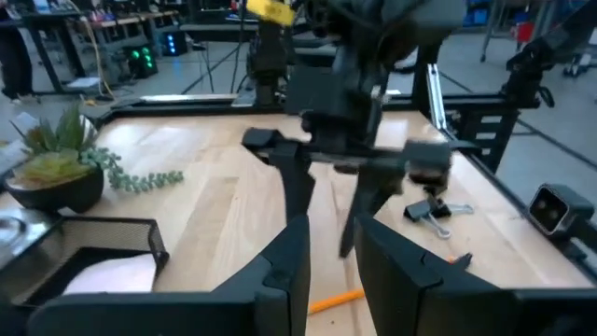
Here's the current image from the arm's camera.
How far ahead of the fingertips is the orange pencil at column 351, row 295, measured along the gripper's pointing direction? Roughly 0.126 meters.
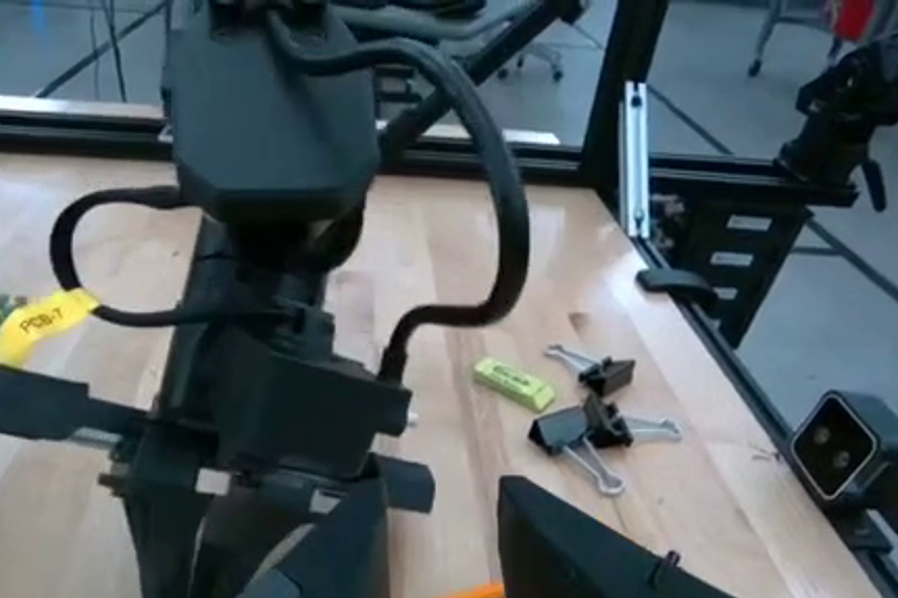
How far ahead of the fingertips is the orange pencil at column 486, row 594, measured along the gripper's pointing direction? Roughly 0.146 meters.
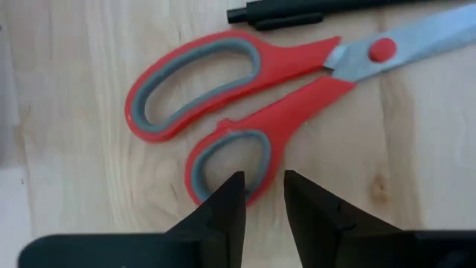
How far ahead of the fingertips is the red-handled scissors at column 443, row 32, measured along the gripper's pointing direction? Roughly 0.011 meters.
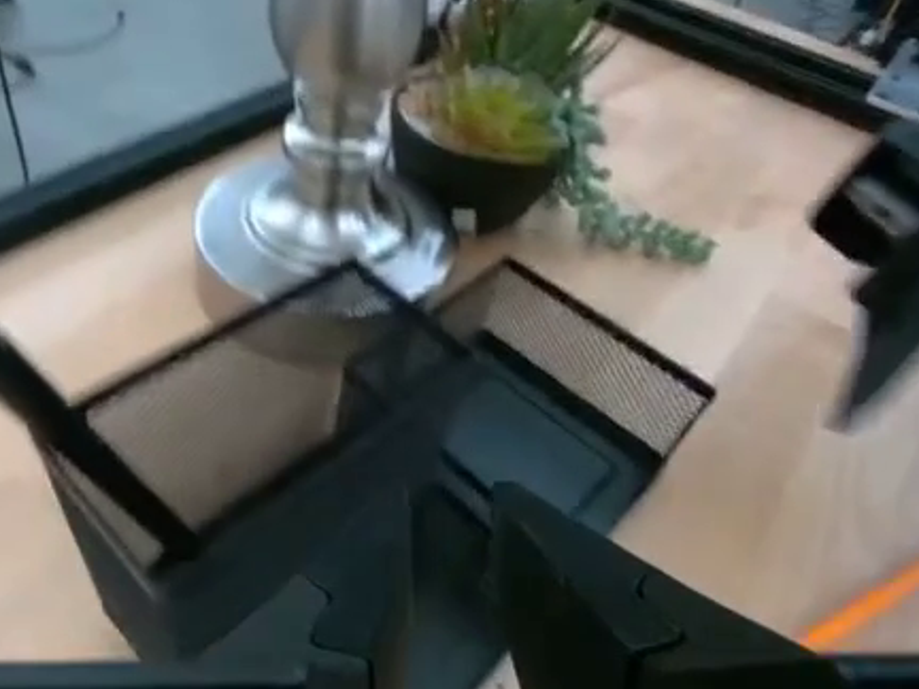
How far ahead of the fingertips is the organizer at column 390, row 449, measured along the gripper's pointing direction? Roughly 0.078 meters.
